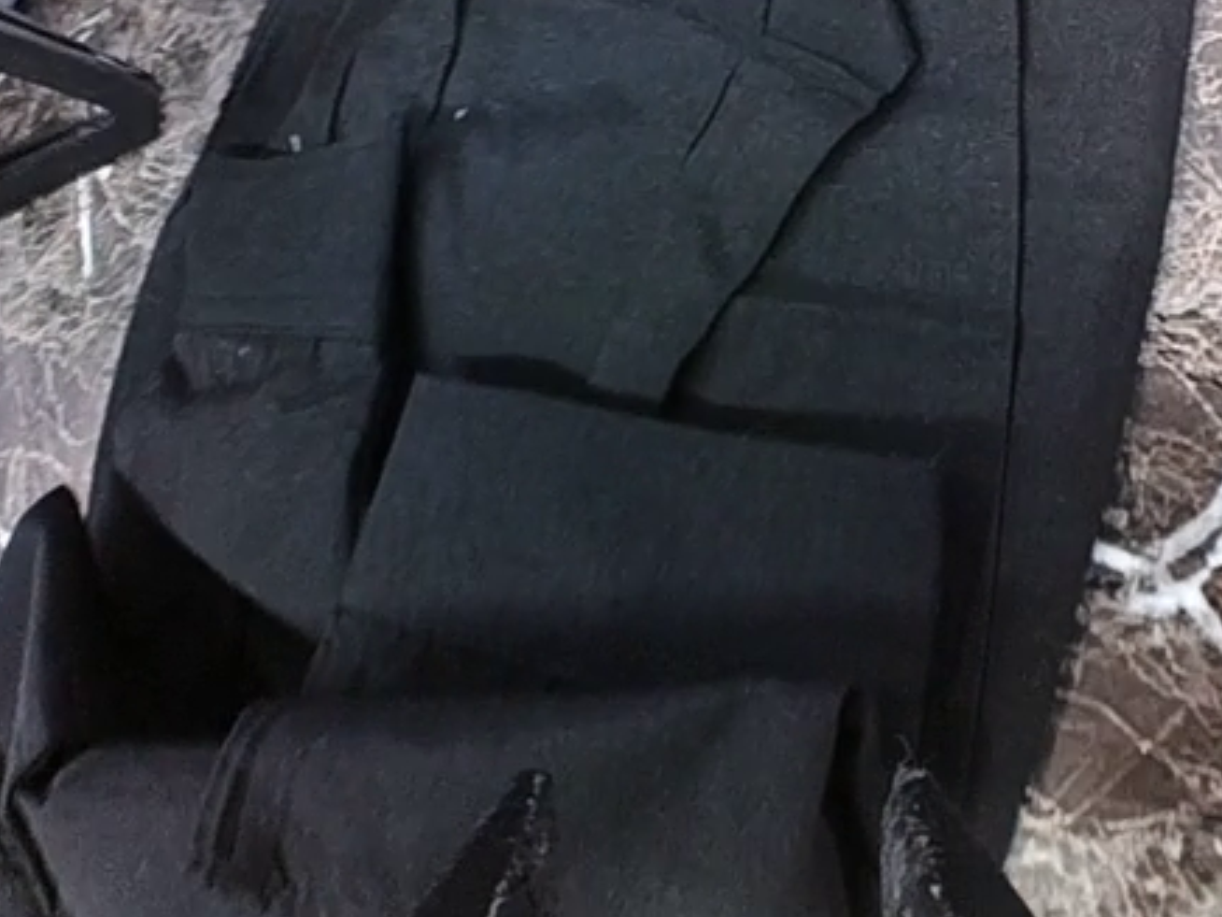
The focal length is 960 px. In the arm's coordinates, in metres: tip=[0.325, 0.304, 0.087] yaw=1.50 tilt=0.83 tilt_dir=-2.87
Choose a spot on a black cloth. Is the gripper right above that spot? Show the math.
Black cloth: at (620, 385)
Spot straight below the gripper: (813, 766)
Error right in the image ≈ -0.045 m
Error up in the image ≈ 0.068 m
Image right, in the arm's axes = (cos(yaw), sin(yaw)) = (cos(1.50), sin(1.50)) = (0.071, 0.997)
Image up, in the arm's axes = (-sin(yaw), cos(yaw)) = (-0.997, 0.071)
Move = error right * image right + error up * image up = -0.045 * (0.071, 0.997) + 0.068 * (-0.997, 0.071) = (-0.071, -0.040) m
Target = tip + move = (0.325, 0.304) + (-0.071, -0.040) = (0.254, 0.264) m
Length of the move = sqrt((-0.071)^2 + (-0.040)^2) = 0.081 m
Lined up (within 0.02 m)? 0.081 >= 0.02, so no
